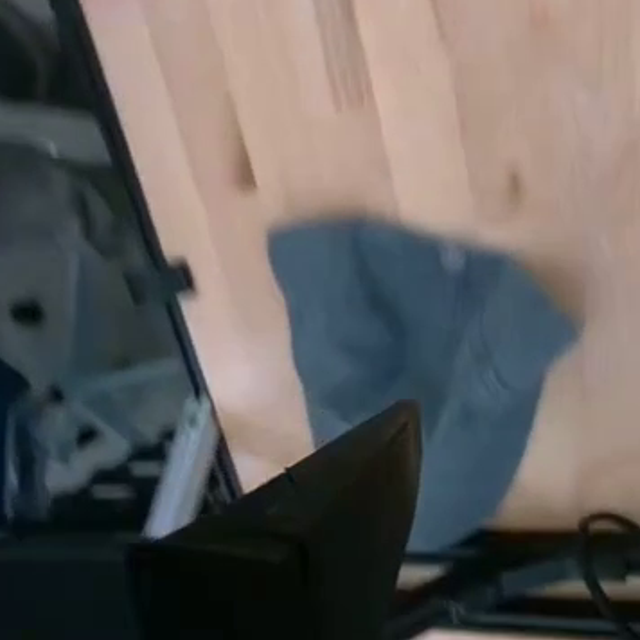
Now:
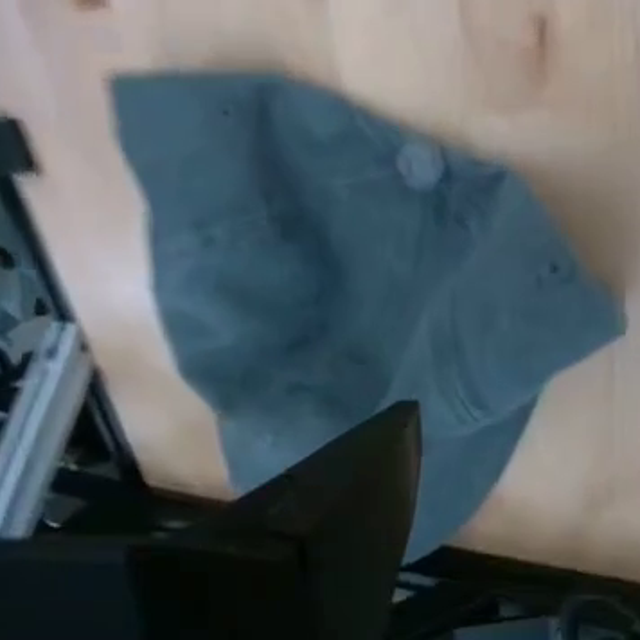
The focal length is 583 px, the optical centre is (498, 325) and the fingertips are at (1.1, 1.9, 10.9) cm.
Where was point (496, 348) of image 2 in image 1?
[511, 349]
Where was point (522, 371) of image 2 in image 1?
[528, 359]
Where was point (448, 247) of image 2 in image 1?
[474, 305]
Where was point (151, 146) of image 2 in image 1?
[293, 267]
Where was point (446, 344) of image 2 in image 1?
[481, 357]
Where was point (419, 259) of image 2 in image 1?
[455, 316]
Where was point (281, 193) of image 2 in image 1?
[370, 286]
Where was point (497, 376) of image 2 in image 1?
[514, 367]
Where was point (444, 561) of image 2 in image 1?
[483, 540]
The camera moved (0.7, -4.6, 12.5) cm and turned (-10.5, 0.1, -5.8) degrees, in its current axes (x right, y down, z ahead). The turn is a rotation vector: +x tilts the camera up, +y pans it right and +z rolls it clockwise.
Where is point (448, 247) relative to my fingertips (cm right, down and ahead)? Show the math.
Match in image 1: (474, 305)
Lens distortion: small
Corrected for the turn = (474, 305) rotated by (10.5, -0.1, 5.8) degrees = (480, 194)
Shift in y = 194 − 247 = -53 px
Pixels from centre = 194 − 325 = -131 px
Depth = (focal length × move down − pixels from centre × move ahead) ÷ shift = (583 × (-4.6) − (-131) × 12.5) ÷ (-53) = (-2681.8 − (-1637.5)) ÷ (-53) = -1044.3 ÷ (-53) = 19.7 cm
Right of the camera = (x − centre x) × depth ÷ focal length = (448 − 498) × 19.7 ÷ 583 = -1.7 cm
Down from the camera = (y − centre y) × depth ÷ focal length = (247 − 325) × 19.7 ÷ 583 = -2.6 cm
Offset = (right, down, depth) − fingertips = (-1.7, -2.6, 19.7) − (1.1, 1.9, 10.9) = (-2.8, -4.5, 8.8) cm
Between the fingers? no
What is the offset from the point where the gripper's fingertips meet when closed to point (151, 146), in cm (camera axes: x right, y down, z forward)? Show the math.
Match in image 1: (293, 267)
Lens distortion: small
Corrected for the turn = (293, 267) rotated by (10.5, -0.1, 5.8) degrees = (296, 134)
Shift in x = 296 − 151 = 145 px
Pixels from centre = 296 − 498 = -202 px
Depth = (focal length × move right − pixels from centre × move ahead) ÷ shift = (583 × 0.7 − (-202) × 12.5) ÷ 145 = (408.1 − (-2525)) ÷ 145 = 2933.1 ÷ 145 = 20.2 cm
Right of the camera ≈ -12.2 cm
Down from the camera ≈ -6.3 cm
Offset = (right, down, depth) − fingertips = (-12.2, -6.3, 20.2) − (1.1, 1.9, 10.9) = (-13.3, -8.2, 9.3) cm
Between the fingers? no
